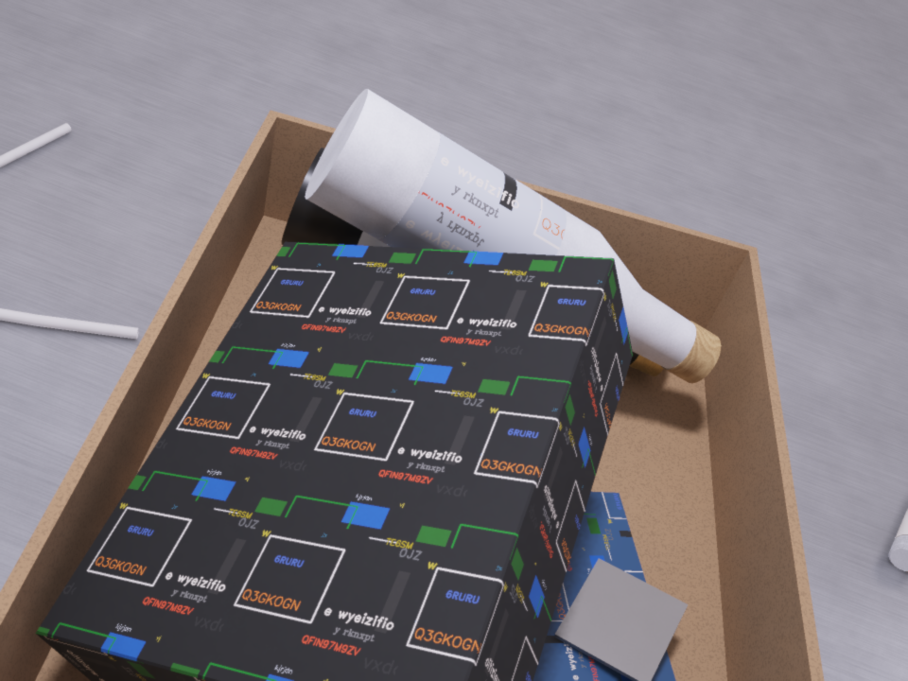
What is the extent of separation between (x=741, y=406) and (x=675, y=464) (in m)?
0.049

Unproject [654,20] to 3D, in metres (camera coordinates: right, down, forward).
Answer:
(0.201, -0.321, 1.002)

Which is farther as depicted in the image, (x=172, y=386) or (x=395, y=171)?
(x=172, y=386)

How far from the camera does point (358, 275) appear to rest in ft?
1.427

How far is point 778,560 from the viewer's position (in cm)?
44.3

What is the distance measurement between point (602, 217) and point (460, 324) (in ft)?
0.737

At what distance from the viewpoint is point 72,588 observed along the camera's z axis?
0.357 metres

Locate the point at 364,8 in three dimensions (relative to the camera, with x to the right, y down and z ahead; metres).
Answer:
(-0.078, -0.288, 0.870)

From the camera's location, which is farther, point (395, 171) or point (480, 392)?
point (395, 171)

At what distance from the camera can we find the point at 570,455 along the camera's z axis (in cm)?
37.0

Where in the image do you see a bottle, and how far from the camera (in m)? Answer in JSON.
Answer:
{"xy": [477, 212], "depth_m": 0.472}

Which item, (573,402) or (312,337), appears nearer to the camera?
(573,402)

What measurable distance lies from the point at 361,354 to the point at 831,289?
0.451 metres

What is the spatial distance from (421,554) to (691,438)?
28.6 centimetres

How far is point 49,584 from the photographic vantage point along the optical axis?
37.2 centimetres

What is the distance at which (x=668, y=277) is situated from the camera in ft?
2.024

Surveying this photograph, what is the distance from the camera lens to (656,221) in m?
0.595

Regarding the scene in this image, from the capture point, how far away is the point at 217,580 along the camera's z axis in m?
0.343
